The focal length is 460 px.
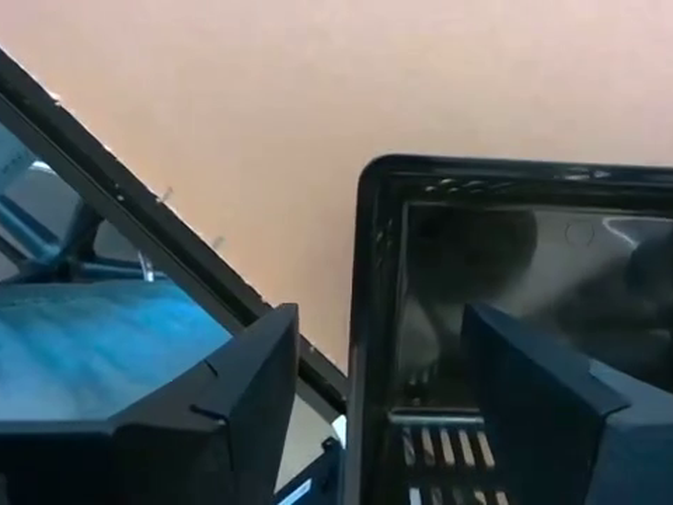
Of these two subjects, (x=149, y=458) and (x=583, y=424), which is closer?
(x=149, y=458)

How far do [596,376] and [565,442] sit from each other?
0.01 m

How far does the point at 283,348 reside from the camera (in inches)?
3.47

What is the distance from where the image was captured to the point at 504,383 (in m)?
0.09

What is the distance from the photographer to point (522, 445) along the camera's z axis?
0.261ft

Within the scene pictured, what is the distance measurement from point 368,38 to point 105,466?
15.0 cm

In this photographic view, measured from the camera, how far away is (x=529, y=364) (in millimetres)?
77

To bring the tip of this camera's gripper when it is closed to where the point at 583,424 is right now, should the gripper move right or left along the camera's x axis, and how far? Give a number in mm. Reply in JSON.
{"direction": "right", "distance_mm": 21}

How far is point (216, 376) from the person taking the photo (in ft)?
0.23

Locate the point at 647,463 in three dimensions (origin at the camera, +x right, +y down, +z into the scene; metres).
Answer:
(0.037, 0.025, 0.052)

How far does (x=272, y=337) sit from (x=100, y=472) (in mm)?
50

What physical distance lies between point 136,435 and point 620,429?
5.6cm

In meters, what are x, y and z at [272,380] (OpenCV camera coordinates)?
(-0.011, 0.022, 0.080)

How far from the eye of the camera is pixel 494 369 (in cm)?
9.0

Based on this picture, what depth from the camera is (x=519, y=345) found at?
0.08m

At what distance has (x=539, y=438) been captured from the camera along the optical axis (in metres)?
0.07

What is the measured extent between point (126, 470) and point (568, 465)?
62 mm

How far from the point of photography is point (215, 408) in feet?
0.20

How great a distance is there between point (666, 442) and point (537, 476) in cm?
3.1

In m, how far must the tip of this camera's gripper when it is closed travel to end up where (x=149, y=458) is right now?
0.08

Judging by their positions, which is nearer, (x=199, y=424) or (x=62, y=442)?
(x=62, y=442)

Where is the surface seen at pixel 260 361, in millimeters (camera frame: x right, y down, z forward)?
(-12, 18, 75)

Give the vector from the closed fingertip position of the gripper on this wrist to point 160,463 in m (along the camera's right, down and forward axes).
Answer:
(-0.030, -0.001, -0.068)
